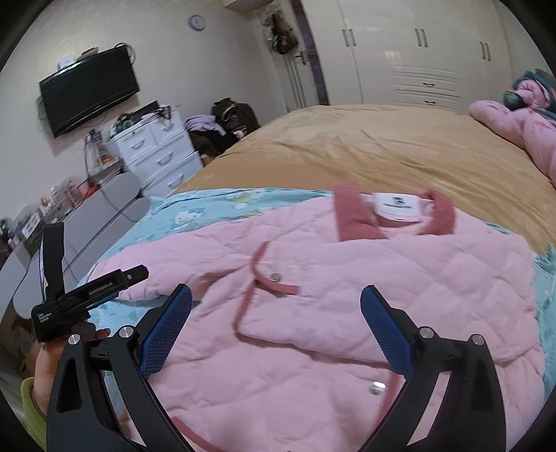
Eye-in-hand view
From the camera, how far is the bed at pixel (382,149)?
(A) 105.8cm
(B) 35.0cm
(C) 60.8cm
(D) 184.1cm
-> (C)
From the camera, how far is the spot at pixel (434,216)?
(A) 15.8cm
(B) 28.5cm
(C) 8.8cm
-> (B)
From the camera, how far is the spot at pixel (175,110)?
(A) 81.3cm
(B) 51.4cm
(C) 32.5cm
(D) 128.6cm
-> (D)
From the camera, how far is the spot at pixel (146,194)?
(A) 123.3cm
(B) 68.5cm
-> (A)
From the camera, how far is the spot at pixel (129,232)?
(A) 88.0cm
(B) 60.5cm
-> (B)
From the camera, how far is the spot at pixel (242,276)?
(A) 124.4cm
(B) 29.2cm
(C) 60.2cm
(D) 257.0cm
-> (B)
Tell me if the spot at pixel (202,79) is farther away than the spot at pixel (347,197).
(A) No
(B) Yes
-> (B)
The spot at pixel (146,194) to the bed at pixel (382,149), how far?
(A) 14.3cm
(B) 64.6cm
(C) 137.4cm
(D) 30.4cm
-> (C)
